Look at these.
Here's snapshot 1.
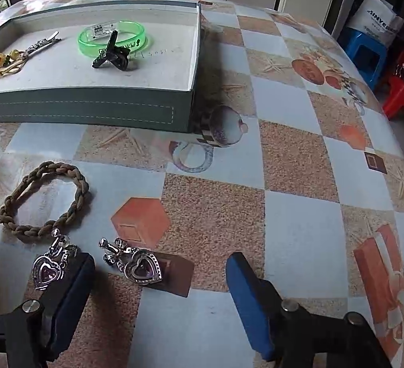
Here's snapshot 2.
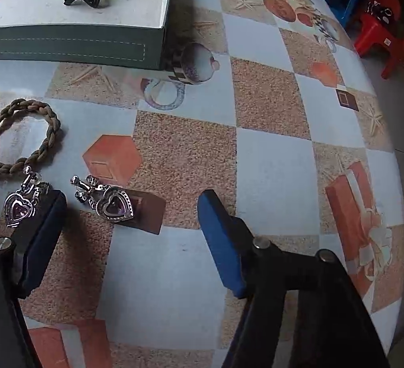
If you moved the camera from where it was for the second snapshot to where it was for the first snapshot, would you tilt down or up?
Up.

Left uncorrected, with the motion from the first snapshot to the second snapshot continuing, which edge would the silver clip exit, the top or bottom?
Top.

